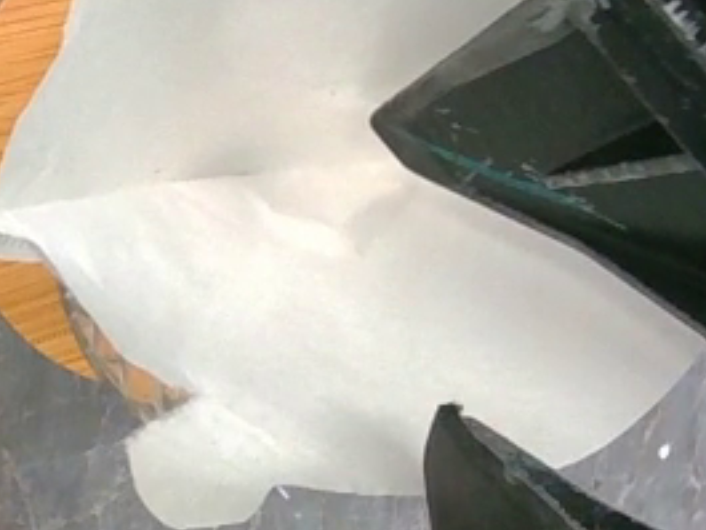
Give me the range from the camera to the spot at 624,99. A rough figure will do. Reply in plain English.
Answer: Looking through the camera, the spot at 624,99 is about 15cm away.
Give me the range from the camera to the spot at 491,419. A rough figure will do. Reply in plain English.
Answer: Looking through the camera, the spot at 491,419 is about 20cm away.
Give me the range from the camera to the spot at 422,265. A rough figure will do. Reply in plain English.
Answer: Looking through the camera, the spot at 422,265 is about 20cm away.
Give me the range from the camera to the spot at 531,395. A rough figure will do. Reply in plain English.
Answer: Looking through the camera, the spot at 531,395 is about 20cm away.
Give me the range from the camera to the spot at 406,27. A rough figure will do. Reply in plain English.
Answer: Looking through the camera, the spot at 406,27 is about 19cm away.
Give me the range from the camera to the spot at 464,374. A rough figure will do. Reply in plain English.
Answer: Looking through the camera, the spot at 464,374 is about 20cm away.
